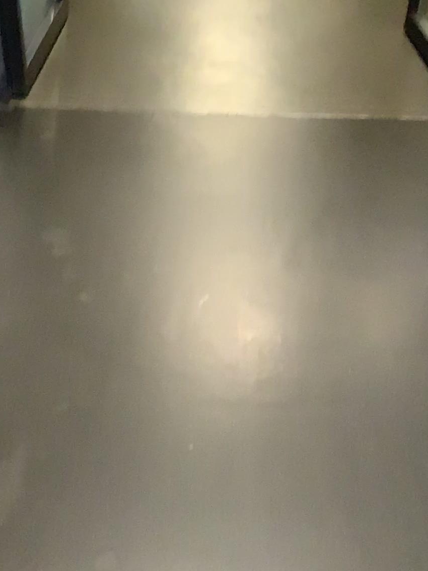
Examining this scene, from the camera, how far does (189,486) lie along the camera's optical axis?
5.71 ft

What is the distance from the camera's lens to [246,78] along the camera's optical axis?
3543 mm

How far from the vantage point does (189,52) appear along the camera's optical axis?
373 centimetres

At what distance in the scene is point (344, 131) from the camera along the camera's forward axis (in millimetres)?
3160

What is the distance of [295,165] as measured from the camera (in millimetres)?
2918

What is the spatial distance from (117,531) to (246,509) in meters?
0.28

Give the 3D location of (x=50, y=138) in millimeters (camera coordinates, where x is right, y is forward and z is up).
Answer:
(-612, 3032, 542)

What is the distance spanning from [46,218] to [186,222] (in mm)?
444

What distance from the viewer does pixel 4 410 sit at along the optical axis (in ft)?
6.23

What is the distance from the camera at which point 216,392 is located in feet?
6.51

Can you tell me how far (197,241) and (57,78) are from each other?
4.56ft

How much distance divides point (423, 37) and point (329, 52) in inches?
19.3

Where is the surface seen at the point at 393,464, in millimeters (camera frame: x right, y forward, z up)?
(411, 1820, -408)

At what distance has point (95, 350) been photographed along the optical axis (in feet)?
6.84

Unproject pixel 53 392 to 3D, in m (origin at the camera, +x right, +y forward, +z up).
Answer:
(-0.40, 1.96, -0.26)

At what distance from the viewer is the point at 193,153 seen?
2977 millimetres

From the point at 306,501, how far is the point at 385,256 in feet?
3.25
